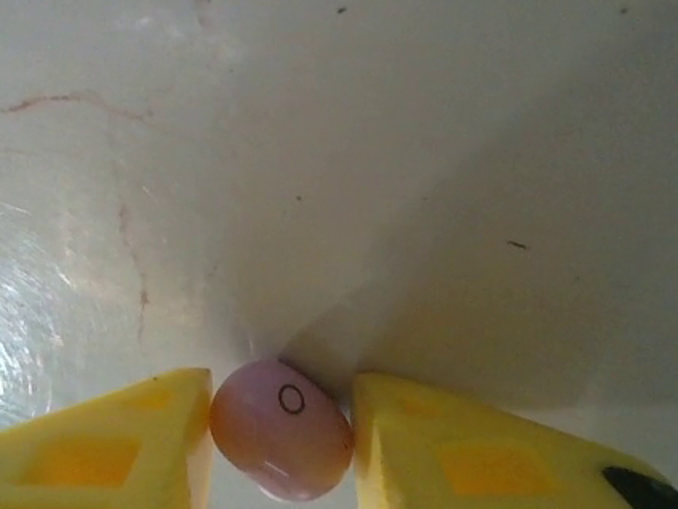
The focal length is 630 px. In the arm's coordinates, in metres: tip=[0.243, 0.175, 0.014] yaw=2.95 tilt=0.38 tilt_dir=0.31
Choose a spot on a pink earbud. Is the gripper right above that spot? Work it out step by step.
Pink earbud: pixel (280, 431)
Where the gripper would land: (284, 397)
Offset right in the picture: about 0.002 m
Offset up in the picture: about 0.002 m
Picture right, in the arm's axes = (cos(yaw), sin(yaw)) = (cos(2.95), sin(2.95)) = (-0.982, 0.190)
Picture up, in the arm's axes = (-sin(yaw), cos(yaw)) = (-0.190, -0.982)
Move = offset right * picture right + offset up * picture up = 0.002 * (-0.982, 0.190) + 0.002 * (-0.190, -0.982) = (-0.002, -0.002) m
Target = tip + move = (0.243, 0.175) + (-0.002, -0.002) = (0.241, 0.173) m
Distance to move = sqrt((-0.002)^2 + (-0.002)^2) = 0.003 m
Lined up (within 0.02 m)? 0.003 < 0.02, so yes
